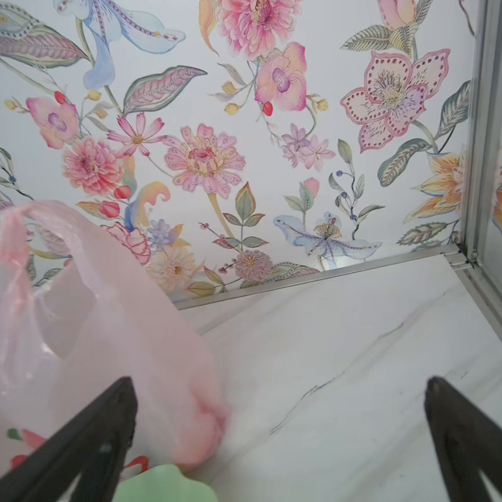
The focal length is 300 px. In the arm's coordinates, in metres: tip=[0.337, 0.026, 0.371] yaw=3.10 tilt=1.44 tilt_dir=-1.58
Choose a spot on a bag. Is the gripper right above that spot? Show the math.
Bag: at (123, 336)
Going straight down, the gripper lands: below the picture
Gap right in the picture ≈ -0.179 m
Gap up in the picture ≈ 0.130 m
Picture right, in the arm's axes = (cos(yaw), sin(yaw)) = (cos(3.10), sin(3.10)) = (-0.999, 0.042)
Picture up, in the arm's axes = (-sin(yaw), cos(yaw)) = (-0.042, -0.999)
Move = gap right × picture right + gap up × picture up = -0.179 × (-0.999, 0.042) + 0.130 × (-0.042, -0.999) = (0.173, -0.137) m
New position = tip + move = (0.337, 0.026) + (0.173, -0.137) = (0.510, -0.111) m
Length of the move = √(0.173² + (-0.137)²) = 0.221 m
Lined up (within 0.02 m)? 0.221 ≥ 0.02, so no
